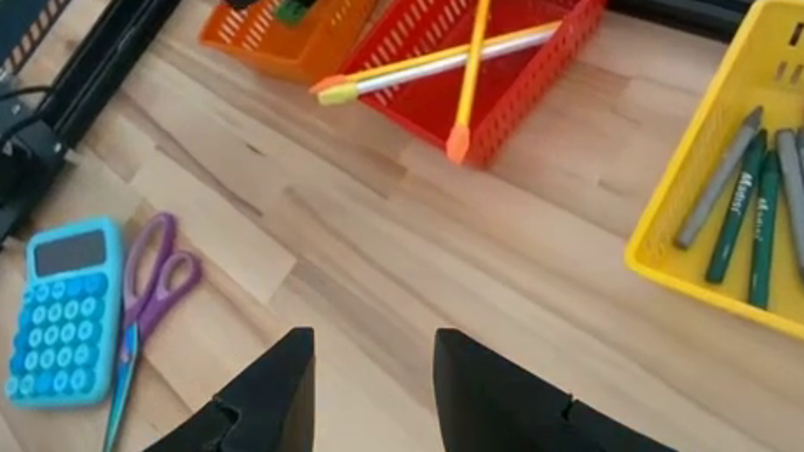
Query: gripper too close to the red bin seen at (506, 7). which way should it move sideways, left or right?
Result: Left.
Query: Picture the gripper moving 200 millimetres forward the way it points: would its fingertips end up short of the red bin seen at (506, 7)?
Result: Yes.
